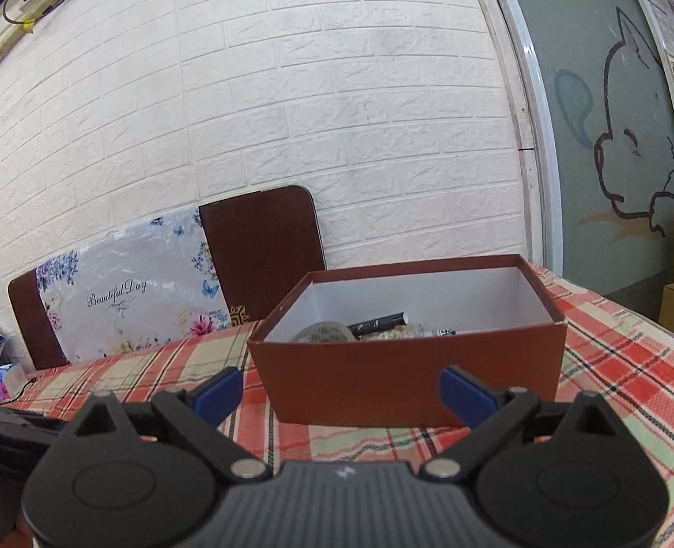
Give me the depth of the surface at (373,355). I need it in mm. 248 mm
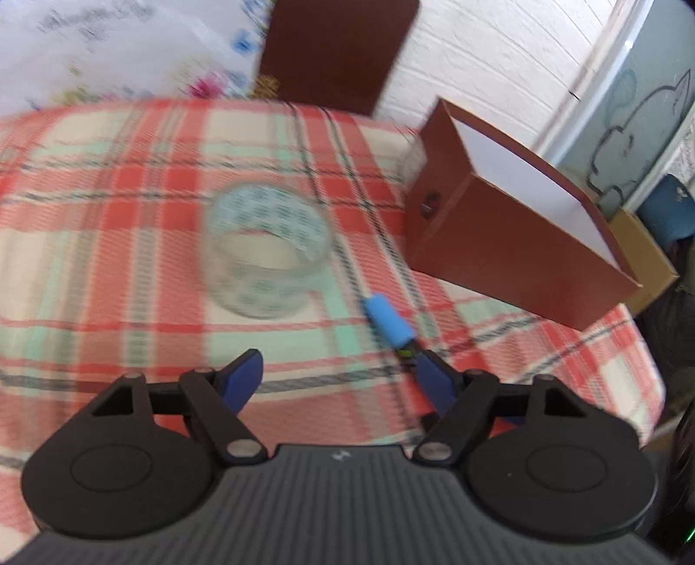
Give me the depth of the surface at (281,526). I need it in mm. 40 mm
